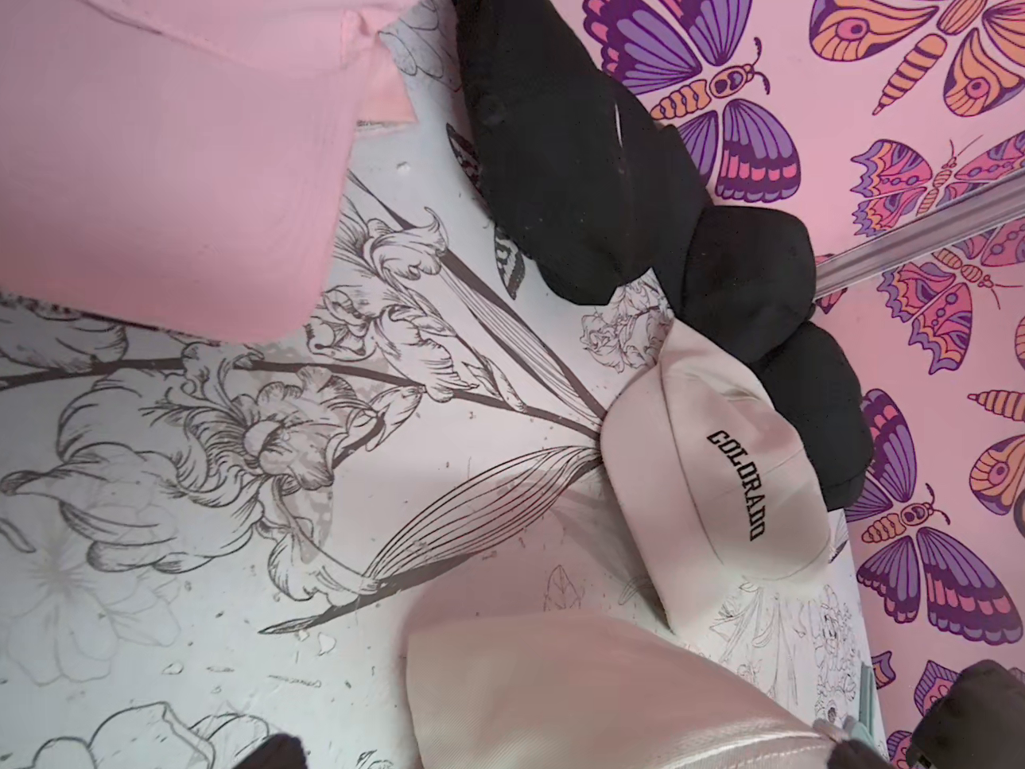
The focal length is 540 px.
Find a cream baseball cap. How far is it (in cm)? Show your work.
Location: (713, 477)
Edge pixels: (660, 352), (755, 579)
Apparent size = sqrt((755 - 660)^2 + (579 - 352)^2) = 246 px
Actual size: about 18.4 cm
Distance from the camera = focal length * actual size / apparent size = 540 * 18.4 / 246 = 40.4 cm
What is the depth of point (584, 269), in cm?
31.8
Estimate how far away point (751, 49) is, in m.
0.455
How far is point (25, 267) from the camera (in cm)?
12.9
